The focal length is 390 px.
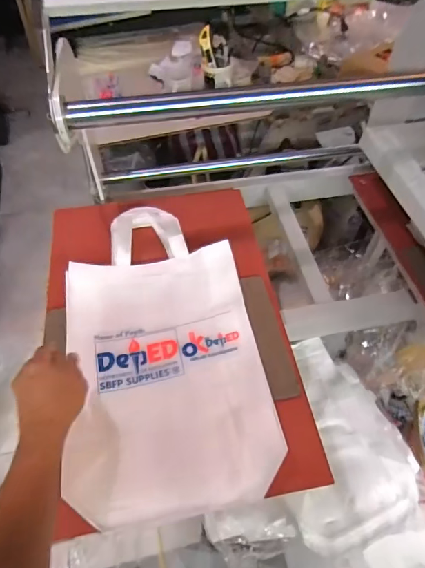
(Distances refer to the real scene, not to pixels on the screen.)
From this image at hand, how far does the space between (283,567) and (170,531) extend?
0.353m

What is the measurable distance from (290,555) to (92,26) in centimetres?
181.0

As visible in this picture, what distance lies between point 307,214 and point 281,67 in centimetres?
58.2

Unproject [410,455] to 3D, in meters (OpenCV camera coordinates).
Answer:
(0.441, 0.381, 0.862)

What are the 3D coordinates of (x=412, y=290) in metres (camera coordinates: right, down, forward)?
(0.391, 0.013, 0.754)

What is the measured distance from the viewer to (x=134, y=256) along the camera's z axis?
745 mm

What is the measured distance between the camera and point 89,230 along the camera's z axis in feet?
2.683

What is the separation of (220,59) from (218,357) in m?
0.880

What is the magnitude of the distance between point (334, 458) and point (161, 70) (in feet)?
3.951

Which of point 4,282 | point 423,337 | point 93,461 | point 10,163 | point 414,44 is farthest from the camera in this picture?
point 10,163

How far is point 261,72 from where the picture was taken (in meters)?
1.268

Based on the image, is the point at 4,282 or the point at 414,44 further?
the point at 4,282

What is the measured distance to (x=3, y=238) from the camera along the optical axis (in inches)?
75.04

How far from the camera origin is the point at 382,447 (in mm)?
876

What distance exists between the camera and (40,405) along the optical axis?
42.7 centimetres

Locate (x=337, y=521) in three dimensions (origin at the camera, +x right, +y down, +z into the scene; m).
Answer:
(0.252, 0.479, 0.782)

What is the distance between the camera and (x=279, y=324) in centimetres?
66.3

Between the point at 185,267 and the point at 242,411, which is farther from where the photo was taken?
the point at 185,267

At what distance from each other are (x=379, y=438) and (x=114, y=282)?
2.275 feet

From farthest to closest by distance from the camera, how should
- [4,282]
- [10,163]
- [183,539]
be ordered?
[10,163], [4,282], [183,539]

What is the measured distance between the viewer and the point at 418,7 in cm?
75.2

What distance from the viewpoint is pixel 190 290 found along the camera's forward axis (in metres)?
0.690
